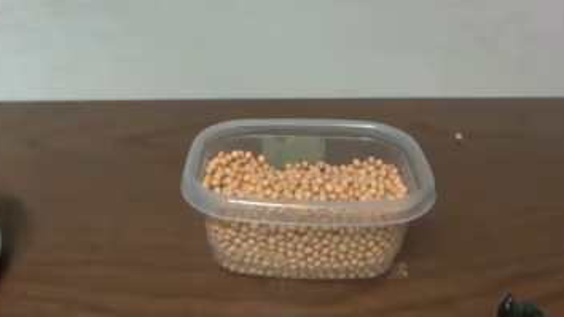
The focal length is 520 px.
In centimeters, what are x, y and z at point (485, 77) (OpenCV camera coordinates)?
(23.5, -9.4, 63.8)

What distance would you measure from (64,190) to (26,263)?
0.323ft

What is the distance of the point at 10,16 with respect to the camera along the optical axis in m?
0.554

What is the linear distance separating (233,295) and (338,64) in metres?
0.354

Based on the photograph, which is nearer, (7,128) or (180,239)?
(180,239)

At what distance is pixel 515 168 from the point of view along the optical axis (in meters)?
0.500

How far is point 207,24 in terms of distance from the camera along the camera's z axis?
579 mm

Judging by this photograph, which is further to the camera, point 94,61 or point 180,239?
point 94,61

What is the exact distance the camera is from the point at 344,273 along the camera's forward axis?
34.7cm

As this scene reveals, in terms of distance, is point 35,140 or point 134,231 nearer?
point 134,231

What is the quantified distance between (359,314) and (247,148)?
148 millimetres

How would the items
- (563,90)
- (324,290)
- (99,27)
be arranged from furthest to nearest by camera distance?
(563,90) > (99,27) > (324,290)

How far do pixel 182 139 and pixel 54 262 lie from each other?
20.7 cm

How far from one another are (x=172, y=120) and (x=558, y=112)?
17.02 inches

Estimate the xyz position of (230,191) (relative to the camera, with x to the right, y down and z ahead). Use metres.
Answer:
(-0.035, 0.022, 0.341)

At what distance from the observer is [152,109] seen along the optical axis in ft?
1.952

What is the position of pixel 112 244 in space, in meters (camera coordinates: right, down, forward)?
(-0.129, 0.066, 0.380)

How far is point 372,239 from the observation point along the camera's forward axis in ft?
1.083

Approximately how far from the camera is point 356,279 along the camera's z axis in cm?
35.8

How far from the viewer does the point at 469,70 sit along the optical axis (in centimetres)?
63.3

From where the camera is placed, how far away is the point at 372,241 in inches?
13.00

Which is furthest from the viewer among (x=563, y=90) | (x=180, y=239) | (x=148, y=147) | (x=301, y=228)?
(x=563, y=90)

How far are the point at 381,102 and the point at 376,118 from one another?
0.155 ft
